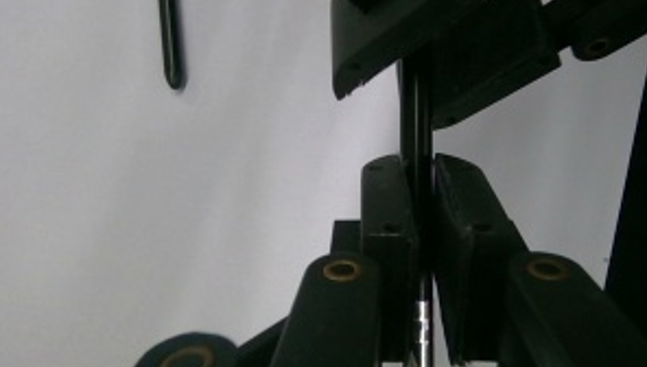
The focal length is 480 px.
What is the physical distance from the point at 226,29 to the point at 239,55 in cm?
1.3

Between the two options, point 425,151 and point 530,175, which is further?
point 530,175

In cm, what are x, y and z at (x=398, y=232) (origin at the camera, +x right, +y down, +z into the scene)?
(1.2, 0.8, 7.5)

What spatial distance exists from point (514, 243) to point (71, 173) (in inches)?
6.95

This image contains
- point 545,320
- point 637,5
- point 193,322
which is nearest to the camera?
point 545,320

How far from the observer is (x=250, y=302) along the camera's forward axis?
0.620 ft

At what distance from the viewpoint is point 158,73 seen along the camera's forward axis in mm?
200

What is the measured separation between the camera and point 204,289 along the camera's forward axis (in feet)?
0.621

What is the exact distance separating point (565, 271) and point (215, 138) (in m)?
0.156

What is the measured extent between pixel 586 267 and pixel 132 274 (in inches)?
7.27

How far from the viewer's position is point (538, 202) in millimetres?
196

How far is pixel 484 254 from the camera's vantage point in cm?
7.2

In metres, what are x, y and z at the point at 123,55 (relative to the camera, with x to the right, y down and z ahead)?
(-0.081, -0.052, 0.200)

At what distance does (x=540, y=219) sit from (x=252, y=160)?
124mm

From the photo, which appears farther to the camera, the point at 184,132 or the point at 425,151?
the point at 184,132

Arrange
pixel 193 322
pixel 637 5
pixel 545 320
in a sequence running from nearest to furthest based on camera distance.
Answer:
1. pixel 545 320
2. pixel 637 5
3. pixel 193 322

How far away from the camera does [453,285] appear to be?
77 millimetres

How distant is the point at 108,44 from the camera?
0.201 m

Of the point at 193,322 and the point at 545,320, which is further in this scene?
the point at 193,322

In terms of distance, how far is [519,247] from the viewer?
0.072 meters

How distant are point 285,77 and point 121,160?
0.073 meters

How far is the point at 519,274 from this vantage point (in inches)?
2.59

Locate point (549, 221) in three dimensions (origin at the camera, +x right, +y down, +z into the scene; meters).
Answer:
(0.097, 0.016, 0.195)
